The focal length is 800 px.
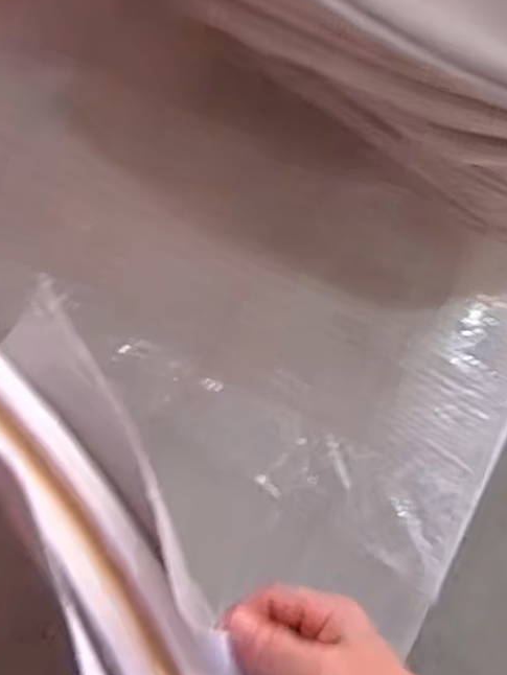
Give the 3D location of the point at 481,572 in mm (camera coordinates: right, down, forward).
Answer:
(371, 381, 1274)

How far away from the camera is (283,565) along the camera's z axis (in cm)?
66.0

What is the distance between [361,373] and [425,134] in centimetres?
22.5

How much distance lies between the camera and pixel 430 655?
4.207 feet

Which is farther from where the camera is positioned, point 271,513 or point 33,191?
point 33,191

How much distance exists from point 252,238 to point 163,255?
0.090 meters

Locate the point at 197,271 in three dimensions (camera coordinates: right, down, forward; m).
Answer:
(-0.054, -0.066, 0.789)

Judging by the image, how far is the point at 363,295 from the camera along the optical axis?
0.769 meters

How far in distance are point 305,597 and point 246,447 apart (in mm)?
241

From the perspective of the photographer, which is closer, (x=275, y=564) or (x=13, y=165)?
(x=275, y=564)

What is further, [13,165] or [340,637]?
[13,165]

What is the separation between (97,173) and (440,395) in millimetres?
412

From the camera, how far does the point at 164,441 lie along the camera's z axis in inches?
27.69

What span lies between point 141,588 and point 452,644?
95.9cm

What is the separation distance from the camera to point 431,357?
0.728 m

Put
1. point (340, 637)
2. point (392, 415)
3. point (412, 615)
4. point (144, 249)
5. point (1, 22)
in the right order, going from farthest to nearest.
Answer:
point (1, 22), point (144, 249), point (392, 415), point (412, 615), point (340, 637)

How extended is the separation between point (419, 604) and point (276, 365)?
245 mm

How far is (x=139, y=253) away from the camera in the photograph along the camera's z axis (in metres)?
0.796

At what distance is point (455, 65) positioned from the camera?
2.120 ft

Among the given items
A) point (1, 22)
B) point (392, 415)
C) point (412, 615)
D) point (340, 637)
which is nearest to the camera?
point (340, 637)

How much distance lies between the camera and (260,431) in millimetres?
720

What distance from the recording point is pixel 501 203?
71.6cm

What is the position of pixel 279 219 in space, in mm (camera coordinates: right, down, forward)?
(27, -119, 804)
